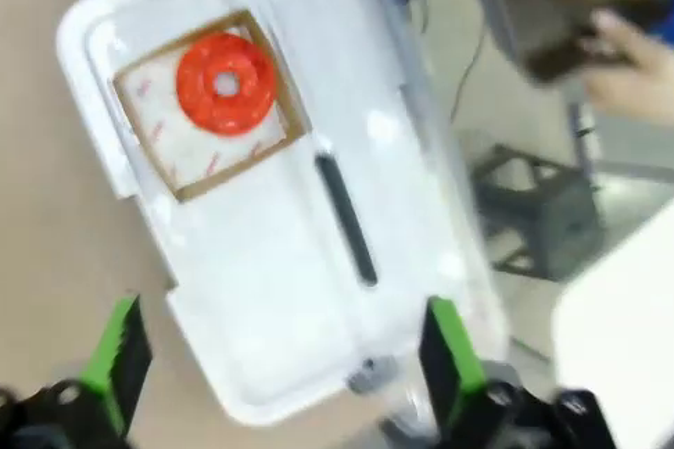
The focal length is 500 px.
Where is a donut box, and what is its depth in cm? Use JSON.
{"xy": [192, 157], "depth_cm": 45.8}
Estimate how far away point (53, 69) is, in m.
0.428
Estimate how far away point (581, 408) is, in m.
0.081
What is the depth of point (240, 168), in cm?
44.7
